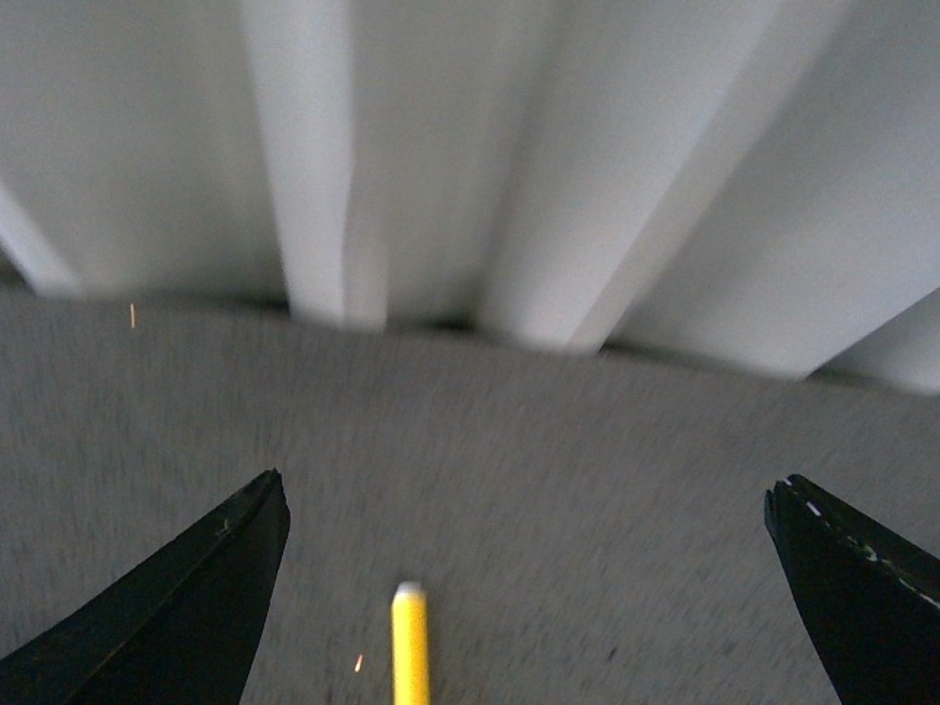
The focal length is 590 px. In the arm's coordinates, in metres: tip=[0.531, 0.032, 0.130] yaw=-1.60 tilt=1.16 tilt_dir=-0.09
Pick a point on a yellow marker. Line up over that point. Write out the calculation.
Yellow marker: pixel (409, 605)
Spot straight below the gripper: (422, 677)
Error right in the picture ~ -0.009 m
Error up in the picture ~ 0.032 m
Picture right, in the arm's axes = (cos(yaw), sin(yaw)) = (cos(-1.60), sin(-1.60)) = (-0.029, -1.000)
Picture up, in the arm's axes = (-sin(yaw), cos(yaw)) = (1.000, -0.029)
Move = error right * picture right + error up * picture up = -0.009 * (-0.029, -1.000) + 0.032 * (1.000, -0.029) = (0.032, 0.008) m
New position = tip + move = (0.531, 0.032) + (0.032, 0.008) = (0.563, 0.040) m
Length of the move = sqrt(0.032**2 + 0.008**2) = 0.033 m
Lined up to begin with (within 0.02 m)? 0.033 >= 0.02, so no
